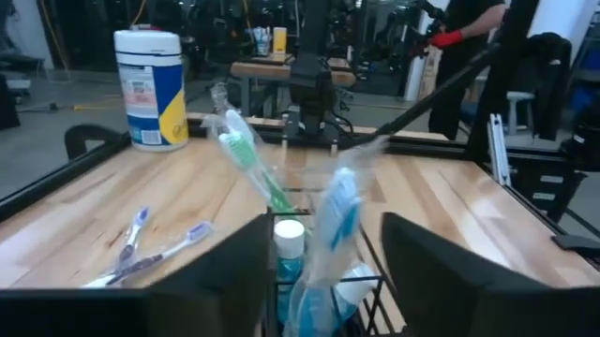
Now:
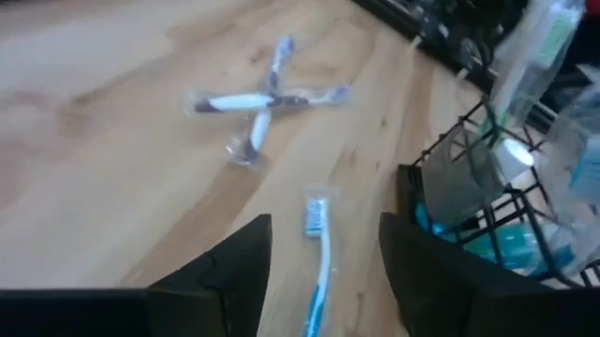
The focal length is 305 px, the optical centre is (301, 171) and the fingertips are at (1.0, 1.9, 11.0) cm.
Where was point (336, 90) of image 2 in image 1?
[193, 230]
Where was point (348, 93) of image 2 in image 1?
[206, 227]
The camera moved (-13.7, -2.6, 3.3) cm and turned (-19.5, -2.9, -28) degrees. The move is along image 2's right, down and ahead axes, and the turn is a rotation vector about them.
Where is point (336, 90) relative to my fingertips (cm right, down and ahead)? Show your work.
Same point in image 1: (193, 230)
Lens distortion: small
With the camera's turn undone = (193, 230) rotated by (19.5, 2.9, 28) degrees = (218, 75)
Shift in x = 218 − 336 = -118 px
Pixels from centre = 218 − 301 = -83 px
Depth = (focal length × move right − pixels from centre × move ahead) / shift = (305 × (-13.7) − (-83) × 3.3) / (-118) = (-4178.5 − (-273.9)) / (-118) = -3904.6 / (-118) = 33.1 cm
Right of the camera = (x − centre x) × depth / focal length = (336 − 301) × 33.1 / 305 = 3.8 cm
Down from the camera = (y − centre y) × depth / focal length = (90 − 171) × 33.1 / 305 = -8.8 cm
Offset = (right, down, depth) − fingertips = (3.8, -8.8, 33.1) − (1.0, 1.9, 11.0) = (2.8, -10.7, 22.1) cm
Between the fingers? no
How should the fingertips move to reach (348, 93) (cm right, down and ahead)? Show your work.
Same point in image 1: (206, 227)
Lens distortion: small
With the camera's turn undone = (206, 227) rotated by (19.5, 2.9, 28) degrees = (231, 78)
Shift in x = 231 − 348 = -117 px
Pixels from centre = 231 − 301 = -70 px
Depth = (focal length × move right − pixels from centre × move ahead) / shift = (305 × (-13.7) − (-70) × 3.3) / (-117) = (-4178.5 − (-231)) / (-117) = -3947.5 / (-117) = 33.7 cm
Right of the camera = (x − centre x) × depth / focal length = (348 − 301) × 33.7 / 305 = 5.2 cm
Down from the camera = (y − centre y) × depth / focal length = (93 − 171) × 33.7 / 305 = -8.6 cm
Offset = (right, down, depth) − fingertips = (5.2, -8.6, 33.7) − (1.0, 1.9, 11.0) = (4.2, -10.5, 22.7) cm
Between the fingers? no
